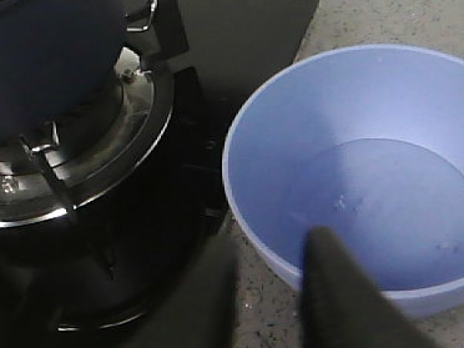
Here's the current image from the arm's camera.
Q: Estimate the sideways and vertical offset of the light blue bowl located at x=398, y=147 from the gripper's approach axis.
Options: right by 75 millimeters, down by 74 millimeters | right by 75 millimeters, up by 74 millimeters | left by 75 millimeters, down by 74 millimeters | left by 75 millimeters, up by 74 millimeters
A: right by 75 millimeters, down by 74 millimeters
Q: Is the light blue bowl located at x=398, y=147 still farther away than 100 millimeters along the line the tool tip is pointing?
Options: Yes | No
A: Yes
